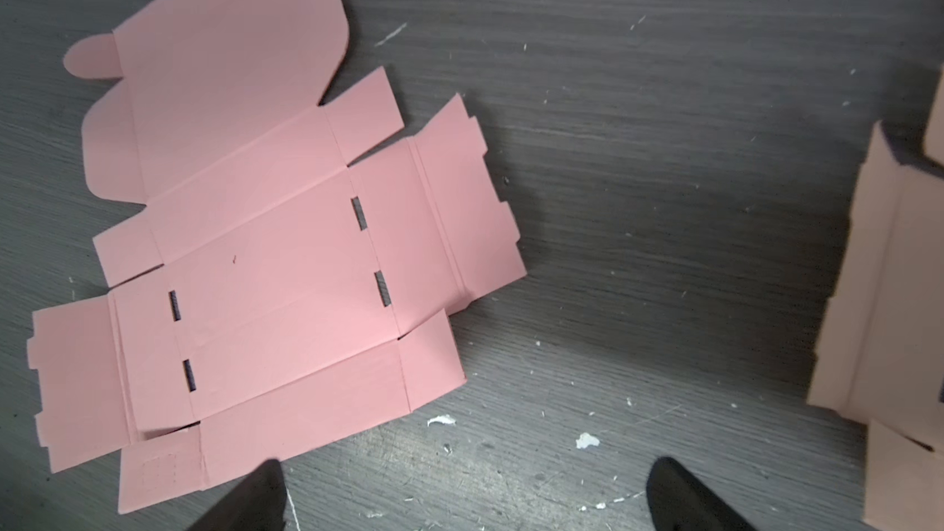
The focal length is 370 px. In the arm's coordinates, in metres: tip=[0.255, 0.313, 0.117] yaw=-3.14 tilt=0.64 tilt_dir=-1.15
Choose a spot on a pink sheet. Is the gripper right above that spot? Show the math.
Pink sheet: pixel (271, 273)
Where the gripper would land: (524, 389)
Error right in the picture ≈ -0.156 m
Error up in the picture ≈ 0.060 m
Picture right, in the arm's axes = (cos(yaw), sin(yaw)) = (cos(-3.14), sin(-3.14)) = (-1.000, -0.002)
Picture up, in the arm's axes = (-sin(yaw), cos(yaw)) = (0.002, -1.000)
Move = error right × picture right + error up × picture up = -0.156 × (-1.000, -0.002) + 0.060 × (0.002, -1.000) = (0.156, -0.060) m
New position = tip + move = (0.255, 0.313) + (0.156, -0.060) = (0.411, 0.253) m
Distance to move = √(0.156² + (-0.060)²) = 0.167 m
Lined up (within 0.02 m)? 0.167 ≥ 0.02, so no
